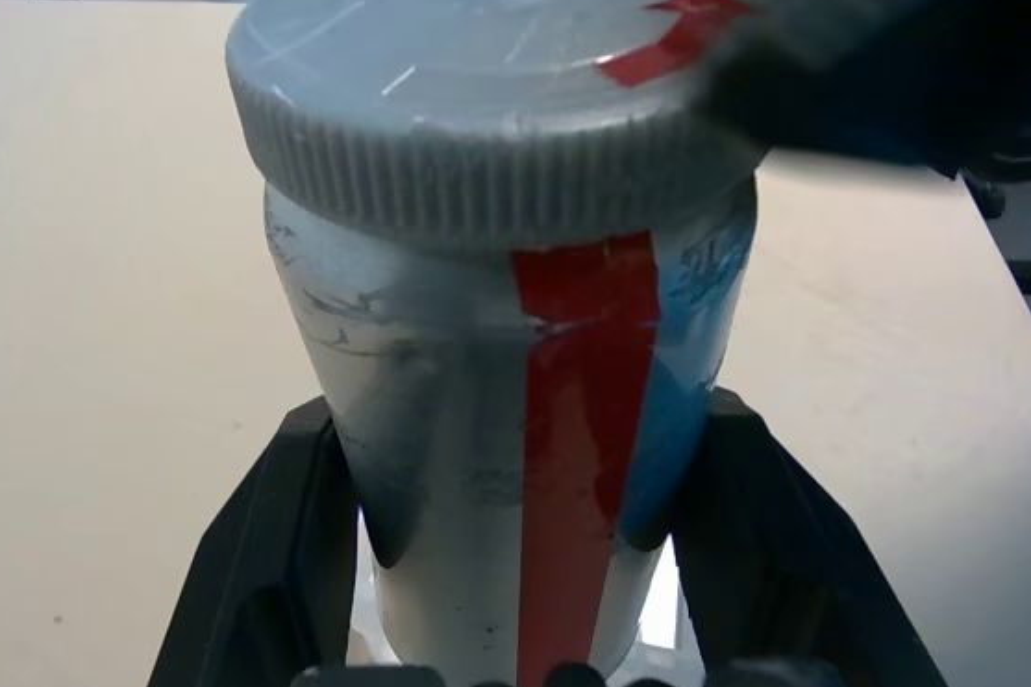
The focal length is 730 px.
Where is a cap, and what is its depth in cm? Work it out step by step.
Location: (447, 87)
Edge pixels: (234, 89), (695, 89)
Apparent size = 695 - 234 = 461 px
Real size ≈ 3.8 cm
Depth = focal length · real size / apparent size = 730 · 3.8 / 461 = 6.0 cm
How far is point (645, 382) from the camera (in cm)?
7.4
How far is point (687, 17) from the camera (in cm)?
6.3
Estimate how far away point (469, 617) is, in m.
0.101
